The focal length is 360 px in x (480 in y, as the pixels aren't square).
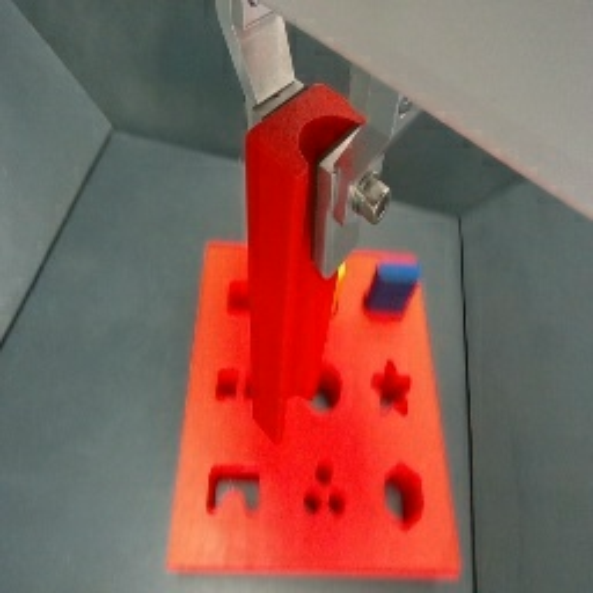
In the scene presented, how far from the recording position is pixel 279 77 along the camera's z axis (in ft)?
0.443

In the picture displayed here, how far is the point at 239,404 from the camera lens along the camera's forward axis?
1.054ft

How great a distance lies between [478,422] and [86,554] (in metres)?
0.383

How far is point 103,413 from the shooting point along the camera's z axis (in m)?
0.358

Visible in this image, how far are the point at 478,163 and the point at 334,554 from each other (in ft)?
1.222

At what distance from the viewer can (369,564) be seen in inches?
11.03

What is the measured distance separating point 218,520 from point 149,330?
18.2 cm

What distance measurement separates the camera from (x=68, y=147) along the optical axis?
1.494 feet

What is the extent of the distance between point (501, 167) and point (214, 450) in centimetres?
40.9

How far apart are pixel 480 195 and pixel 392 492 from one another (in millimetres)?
305

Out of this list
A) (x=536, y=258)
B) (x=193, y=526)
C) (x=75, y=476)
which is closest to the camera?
(x=193, y=526)

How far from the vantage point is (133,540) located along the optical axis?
0.318 metres

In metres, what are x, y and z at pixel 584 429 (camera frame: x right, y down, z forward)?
(0.250, 0.085, 0.304)

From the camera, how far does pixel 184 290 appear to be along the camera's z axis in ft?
1.369

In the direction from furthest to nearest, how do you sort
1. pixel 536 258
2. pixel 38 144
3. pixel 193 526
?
pixel 38 144 → pixel 536 258 → pixel 193 526

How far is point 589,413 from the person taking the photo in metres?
0.306

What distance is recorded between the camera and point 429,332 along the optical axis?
419mm

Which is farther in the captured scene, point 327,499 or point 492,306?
point 492,306

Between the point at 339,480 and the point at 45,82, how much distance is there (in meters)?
0.493

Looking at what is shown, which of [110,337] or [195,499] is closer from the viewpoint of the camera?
[195,499]

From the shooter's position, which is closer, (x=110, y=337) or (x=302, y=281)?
(x=302, y=281)

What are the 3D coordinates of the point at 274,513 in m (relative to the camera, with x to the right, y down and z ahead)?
(-0.012, 0.131, 0.290)

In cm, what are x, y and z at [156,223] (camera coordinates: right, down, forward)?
(-16.7, -6.9, 45.1)
